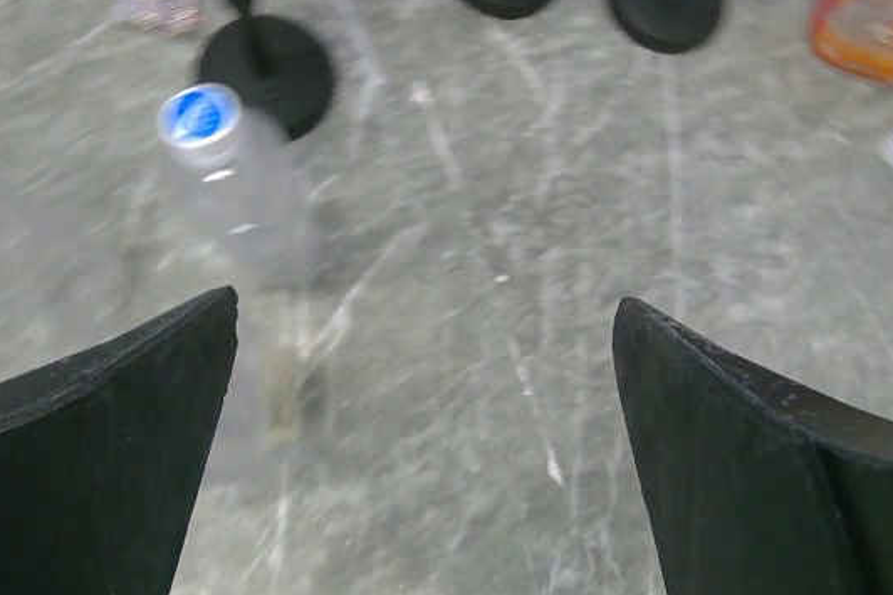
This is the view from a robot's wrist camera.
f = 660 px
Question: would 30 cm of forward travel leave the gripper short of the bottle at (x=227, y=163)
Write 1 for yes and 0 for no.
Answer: 0

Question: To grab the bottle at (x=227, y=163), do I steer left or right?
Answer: left

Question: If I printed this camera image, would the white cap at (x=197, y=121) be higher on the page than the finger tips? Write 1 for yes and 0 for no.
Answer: 1

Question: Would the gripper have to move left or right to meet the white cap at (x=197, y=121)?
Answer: left

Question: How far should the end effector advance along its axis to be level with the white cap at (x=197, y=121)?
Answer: approximately 13.0 cm

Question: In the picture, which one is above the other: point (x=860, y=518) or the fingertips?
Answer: the fingertips

